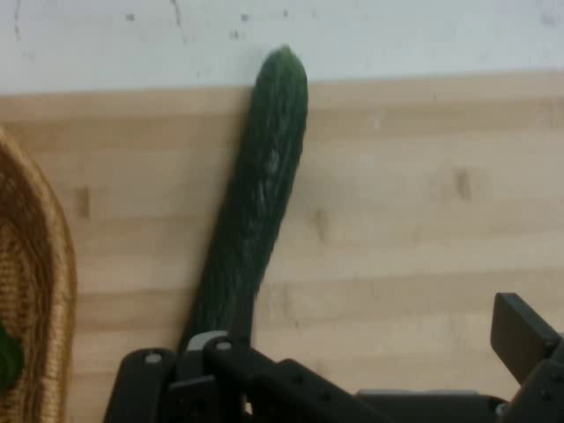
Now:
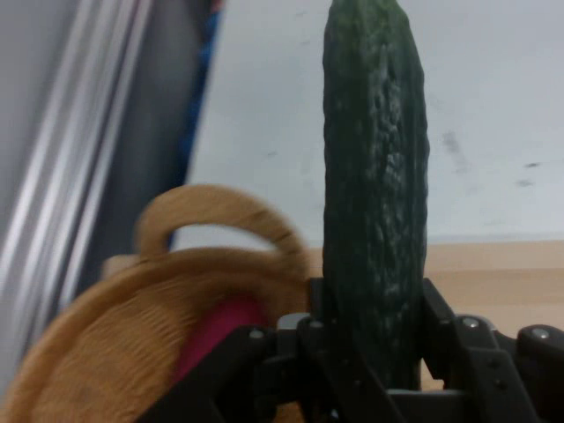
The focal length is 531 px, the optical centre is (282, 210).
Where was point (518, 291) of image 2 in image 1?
[205, 137]
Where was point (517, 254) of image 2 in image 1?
[208, 102]
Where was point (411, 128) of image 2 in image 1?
moved
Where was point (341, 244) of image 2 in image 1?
moved
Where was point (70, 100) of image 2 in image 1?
out of view
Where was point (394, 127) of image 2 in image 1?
moved
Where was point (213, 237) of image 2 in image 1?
out of view
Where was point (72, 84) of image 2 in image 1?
out of view
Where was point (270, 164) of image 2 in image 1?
out of view
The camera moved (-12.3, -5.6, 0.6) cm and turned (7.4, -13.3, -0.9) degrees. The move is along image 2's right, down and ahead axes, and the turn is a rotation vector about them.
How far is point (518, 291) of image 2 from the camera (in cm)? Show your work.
Match in image 1: (205, 137)
Lens distortion: small
Corrected for the turn = (205, 137) rotated by (-7.4, 13.3, 0.9) degrees = (330, 206)
Shift in x = 330 − 518 = -188 px
Pixels from centre = 330 − 282 = 48 px
Depth = (focal length × move right − pixels from centre × move ahead) / shift = (531 × (-12.3) − 48 × 0.6) / (-188) = (-6531.3 − 28.8) / (-188) = -6560.1 / (-188) = 34.9 cm
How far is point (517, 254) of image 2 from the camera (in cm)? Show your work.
Match in image 1: (208, 102)
Lens distortion: small
Corrected for the turn = (208, 102) rotated by (-7.4, 13.3, 0.9) degrees = (333, 172)
Shift in x = 333 − 517 = -184 px
Pixels from centre = 333 − 282 = 51 px
Depth = (focal length × move right − pixels from centre × move ahead) / shift = (531 × (-12.3) − 51 × 0.6) / (-184) = (-6531.3 − 30.6) / (-184) = -6561.9 / (-184) = 35.7 cm
